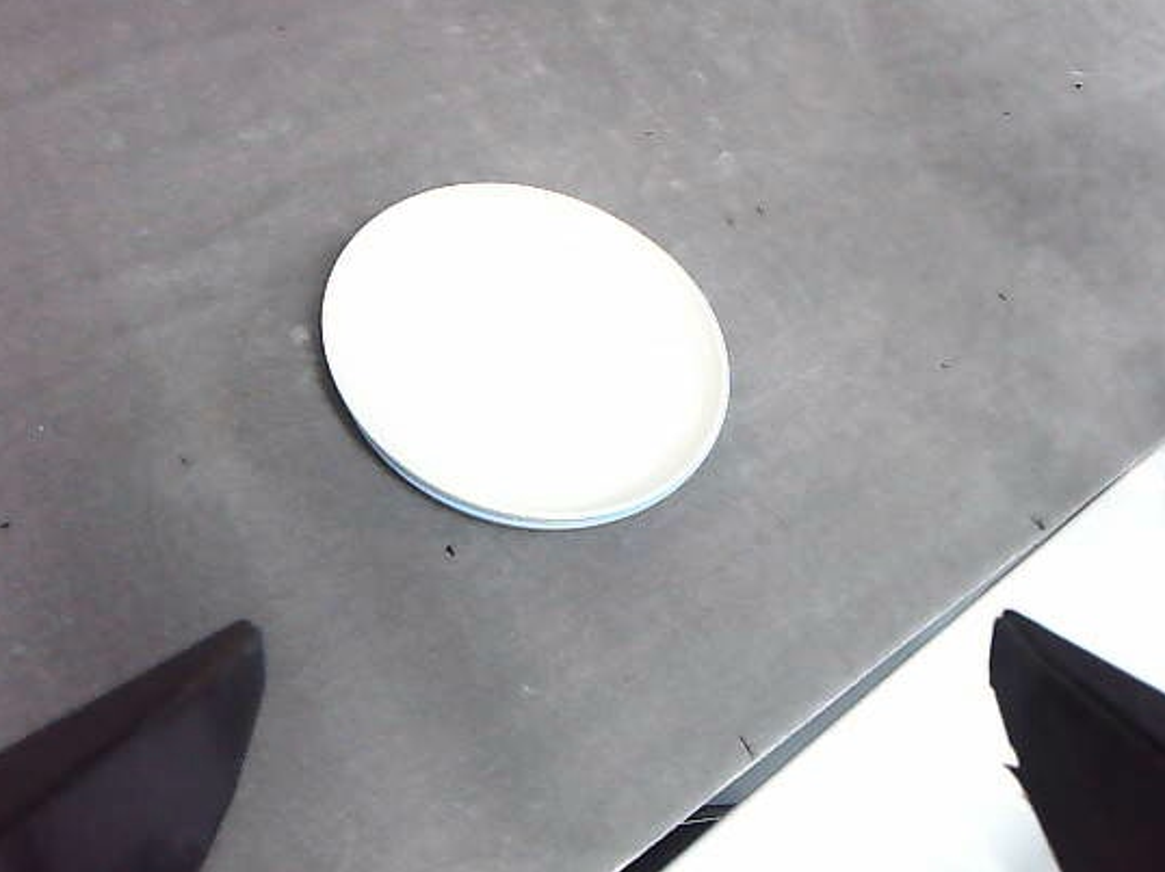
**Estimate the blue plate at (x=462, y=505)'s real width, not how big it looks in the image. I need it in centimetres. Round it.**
Somewhere near 21 centimetres.

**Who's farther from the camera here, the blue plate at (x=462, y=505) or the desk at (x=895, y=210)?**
Probably the desk.

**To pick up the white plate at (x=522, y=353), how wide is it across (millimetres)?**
About 213 millimetres across.

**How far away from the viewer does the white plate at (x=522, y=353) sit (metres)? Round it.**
About 0.51 metres from the camera.

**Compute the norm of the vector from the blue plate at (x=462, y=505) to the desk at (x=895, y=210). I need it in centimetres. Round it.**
Best guess: 36 centimetres.

